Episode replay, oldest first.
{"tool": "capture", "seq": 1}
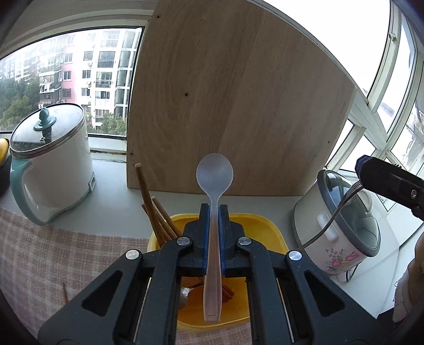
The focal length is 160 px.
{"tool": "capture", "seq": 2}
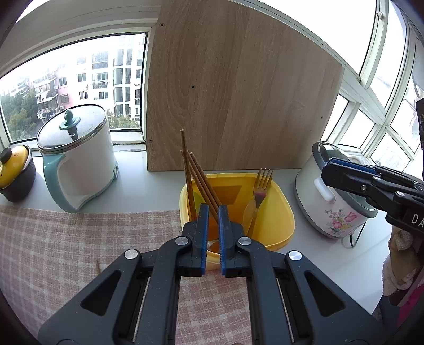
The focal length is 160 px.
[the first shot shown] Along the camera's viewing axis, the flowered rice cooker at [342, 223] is 0.22 m out.
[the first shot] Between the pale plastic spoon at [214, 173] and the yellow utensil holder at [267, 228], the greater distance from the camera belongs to the yellow utensil holder.
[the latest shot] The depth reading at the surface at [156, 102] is 0.29 m.
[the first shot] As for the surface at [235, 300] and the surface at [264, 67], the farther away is the surface at [264, 67].
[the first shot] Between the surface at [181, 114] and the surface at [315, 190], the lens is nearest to the surface at [181, 114].
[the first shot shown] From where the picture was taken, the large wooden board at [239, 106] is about 0.28 m away.
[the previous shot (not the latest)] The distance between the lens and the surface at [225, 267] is 0.07 m.
